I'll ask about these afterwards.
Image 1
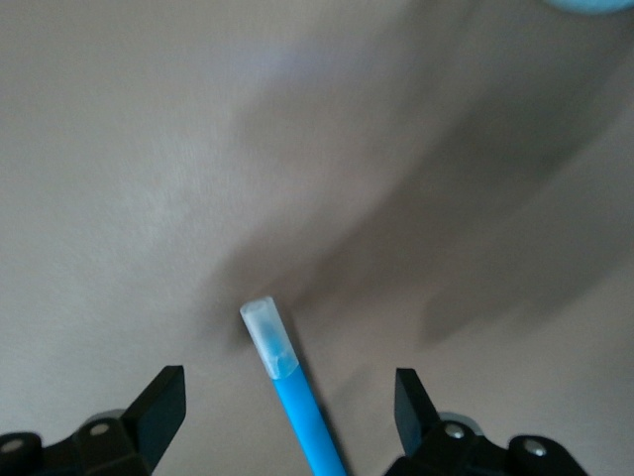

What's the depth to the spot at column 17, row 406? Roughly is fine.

20cm

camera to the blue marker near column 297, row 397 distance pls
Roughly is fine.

18cm

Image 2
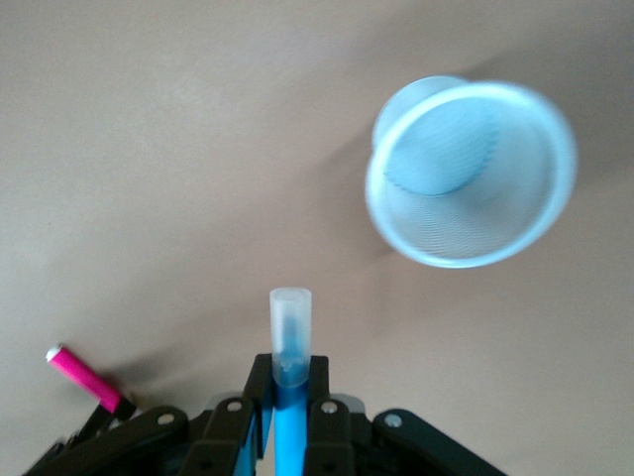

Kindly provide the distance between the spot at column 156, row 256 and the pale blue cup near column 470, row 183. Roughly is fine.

26cm

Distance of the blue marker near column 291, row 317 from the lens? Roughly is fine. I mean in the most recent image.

14cm

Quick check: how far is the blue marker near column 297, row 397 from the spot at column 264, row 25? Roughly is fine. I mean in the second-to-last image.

16cm

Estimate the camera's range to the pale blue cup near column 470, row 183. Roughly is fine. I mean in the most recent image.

26cm

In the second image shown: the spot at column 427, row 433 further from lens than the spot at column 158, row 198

no

